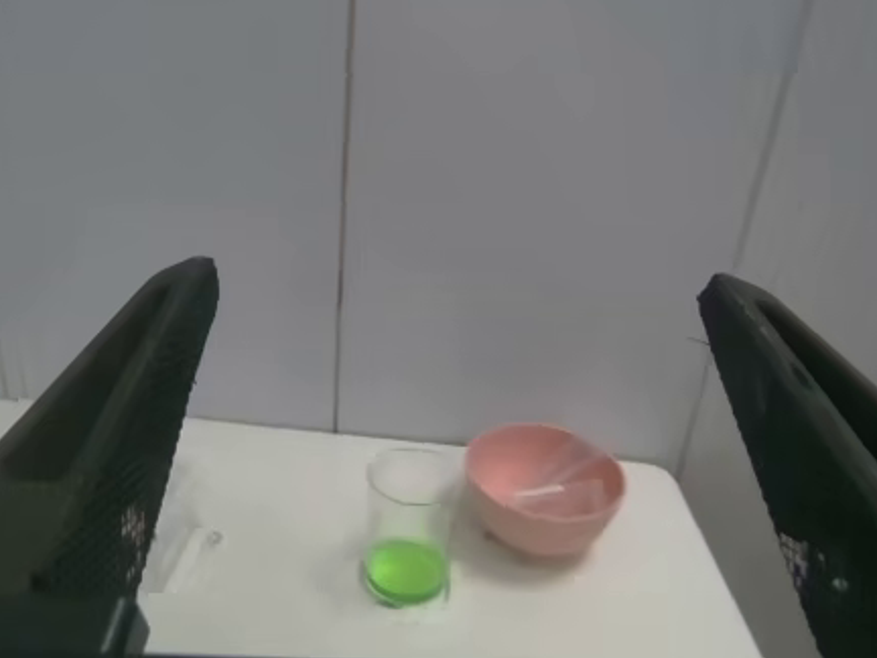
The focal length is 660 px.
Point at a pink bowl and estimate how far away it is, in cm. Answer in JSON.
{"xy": [510, 453], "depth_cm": 67.1}
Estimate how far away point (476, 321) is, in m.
0.71
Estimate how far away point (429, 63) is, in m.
0.61
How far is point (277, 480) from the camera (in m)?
0.69
